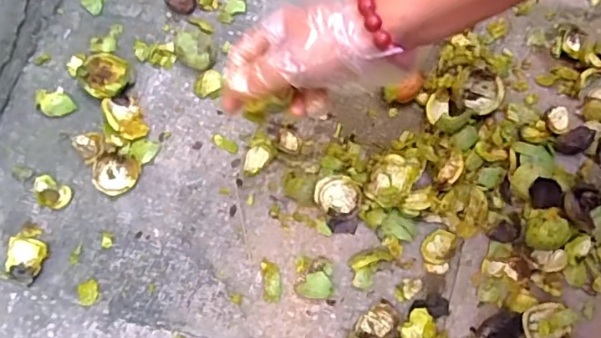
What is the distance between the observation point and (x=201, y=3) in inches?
26.48

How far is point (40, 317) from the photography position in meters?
0.568

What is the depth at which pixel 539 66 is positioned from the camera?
0.610m

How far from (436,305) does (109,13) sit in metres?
0.511

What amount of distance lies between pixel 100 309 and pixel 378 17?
40.9cm

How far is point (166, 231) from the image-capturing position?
59.5 centimetres

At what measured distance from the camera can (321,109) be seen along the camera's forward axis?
16.27 inches

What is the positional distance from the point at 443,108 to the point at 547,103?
0.125 meters

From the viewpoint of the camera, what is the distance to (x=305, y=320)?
0.543 meters

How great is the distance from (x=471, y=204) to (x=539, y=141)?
111mm

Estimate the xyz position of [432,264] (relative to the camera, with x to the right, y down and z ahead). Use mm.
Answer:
(138, 100, 540)

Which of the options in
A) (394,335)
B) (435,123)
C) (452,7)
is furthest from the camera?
(435,123)

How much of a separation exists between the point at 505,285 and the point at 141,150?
1.371 ft

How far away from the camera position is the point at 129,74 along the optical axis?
65.1 centimetres

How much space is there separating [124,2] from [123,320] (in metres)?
0.378

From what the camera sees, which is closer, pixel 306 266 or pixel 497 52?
pixel 306 266

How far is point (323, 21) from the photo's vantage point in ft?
1.166

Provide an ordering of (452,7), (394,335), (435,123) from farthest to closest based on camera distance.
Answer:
(435,123) > (394,335) > (452,7)

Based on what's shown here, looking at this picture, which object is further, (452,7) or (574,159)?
(574,159)

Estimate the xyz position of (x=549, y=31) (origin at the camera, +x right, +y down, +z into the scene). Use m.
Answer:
(0.304, -0.169, 0.623)

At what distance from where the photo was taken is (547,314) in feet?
1.626

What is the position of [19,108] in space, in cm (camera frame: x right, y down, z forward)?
(-30.5, -6.6, 64.7)
